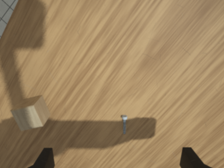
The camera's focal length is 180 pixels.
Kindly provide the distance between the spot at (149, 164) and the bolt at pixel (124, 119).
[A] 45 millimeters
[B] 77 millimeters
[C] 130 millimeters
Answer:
[B]
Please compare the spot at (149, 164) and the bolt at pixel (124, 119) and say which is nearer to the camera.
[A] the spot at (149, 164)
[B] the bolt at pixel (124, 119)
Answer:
[B]
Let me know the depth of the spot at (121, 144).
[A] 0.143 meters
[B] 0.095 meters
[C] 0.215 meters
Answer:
[C]
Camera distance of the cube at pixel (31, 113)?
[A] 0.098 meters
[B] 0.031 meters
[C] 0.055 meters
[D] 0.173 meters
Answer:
[D]
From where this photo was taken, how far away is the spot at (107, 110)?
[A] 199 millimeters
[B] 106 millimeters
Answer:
[A]
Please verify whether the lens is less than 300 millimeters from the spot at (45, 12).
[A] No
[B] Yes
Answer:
[B]
